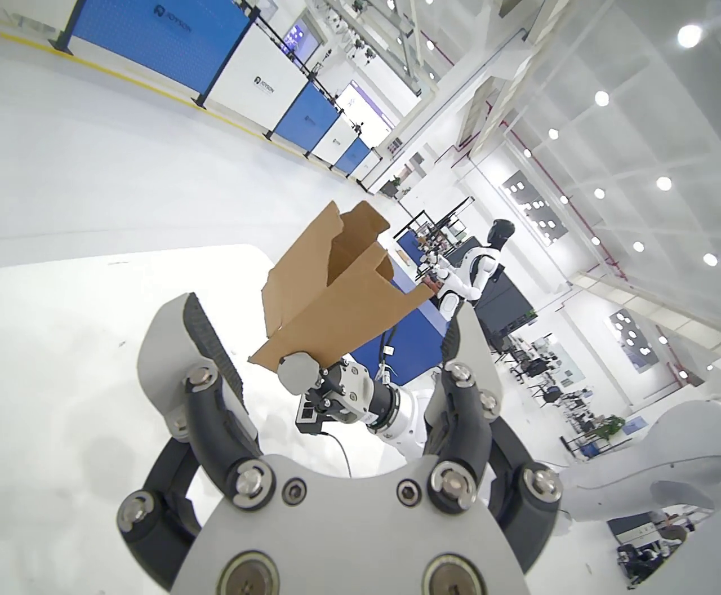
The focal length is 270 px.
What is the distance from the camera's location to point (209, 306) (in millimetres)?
488

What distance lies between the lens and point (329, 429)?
1.689ft

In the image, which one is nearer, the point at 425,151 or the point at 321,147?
the point at 321,147

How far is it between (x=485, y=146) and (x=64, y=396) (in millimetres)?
8765

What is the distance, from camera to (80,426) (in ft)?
0.854

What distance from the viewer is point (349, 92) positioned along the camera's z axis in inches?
220.25

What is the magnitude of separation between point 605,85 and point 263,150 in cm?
562.3

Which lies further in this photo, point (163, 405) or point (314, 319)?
point (314, 319)

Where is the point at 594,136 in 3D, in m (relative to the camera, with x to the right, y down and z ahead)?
(4.731, -3.265, 4.837)

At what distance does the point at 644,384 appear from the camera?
18.389 ft

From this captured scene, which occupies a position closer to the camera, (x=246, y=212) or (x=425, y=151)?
(x=246, y=212)

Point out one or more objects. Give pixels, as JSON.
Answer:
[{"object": "carton", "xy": [332, 299]}]

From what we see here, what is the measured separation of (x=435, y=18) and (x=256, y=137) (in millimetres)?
4710

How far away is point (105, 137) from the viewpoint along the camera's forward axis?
1559 millimetres

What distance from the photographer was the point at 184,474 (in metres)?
0.077

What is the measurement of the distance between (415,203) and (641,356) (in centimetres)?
649.9

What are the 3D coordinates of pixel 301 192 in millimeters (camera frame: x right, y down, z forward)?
(-684, -1545, 3711)

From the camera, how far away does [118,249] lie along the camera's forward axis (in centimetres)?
120.5
